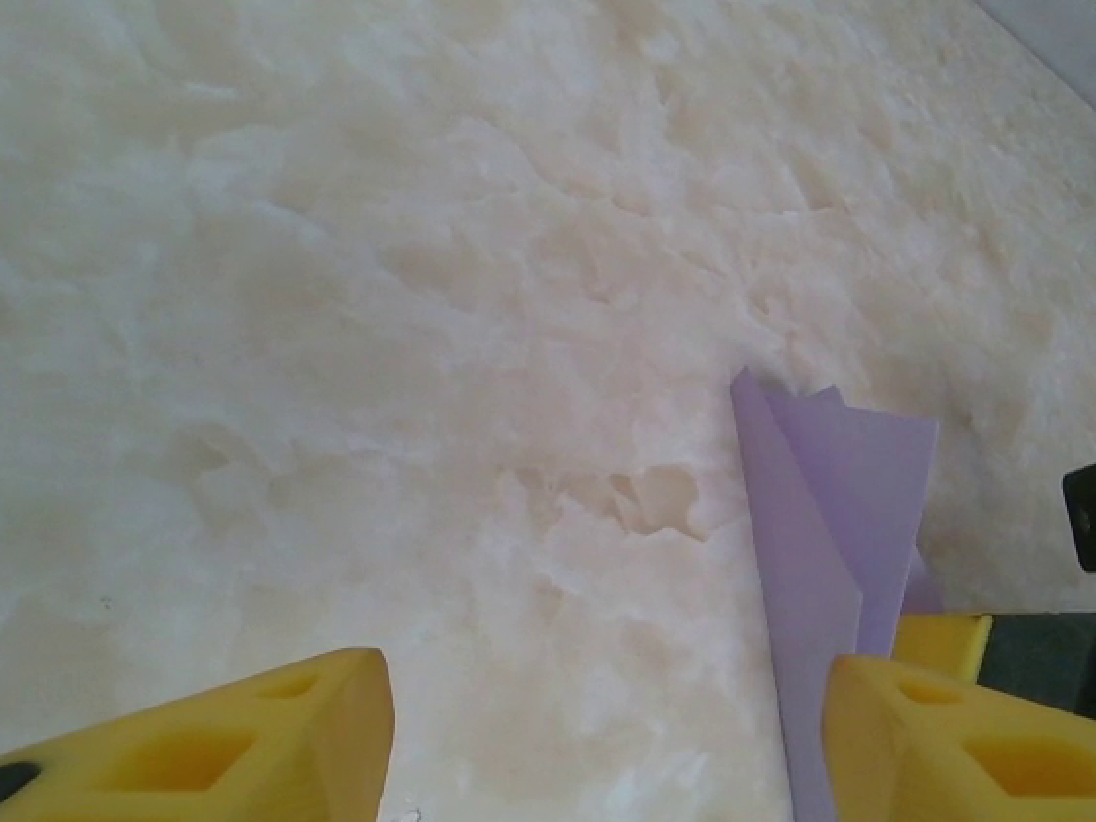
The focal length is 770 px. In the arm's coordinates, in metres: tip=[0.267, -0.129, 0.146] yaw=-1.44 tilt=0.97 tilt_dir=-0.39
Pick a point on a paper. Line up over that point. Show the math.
Paper: pixel (834, 470)
Going straight down, the gripper lands at: (298, 684)
Offset right in the picture ≈ 0.165 m
Offset up in the picture ≈ 0.074 m
Picture right, in the arm's axes = (cos(yaw), sin(yaw)) = (cos(-1.44), sin(-1.44)) = (0.130, -0.991)
Picture up, in the arm's axes = (-sin(yaw), cos(yaw)) = (0.991, 0.130)
Move = offset right × picture right + offset up × picture up = 0.165 × (0.130, -0.991) + 0.074 × (0.991, 0.130) = (0.095, -0.154) m
Goal = tip + move = (0.267, -0.129) + (0.095, -0.154) = (0.362, -0.283) m
Length of the move = √(0.095² + (-0.154)²) = 0.181 m
Lined up to begin with (within 0.02 m)? 0.181 ≥ 0.02, so no
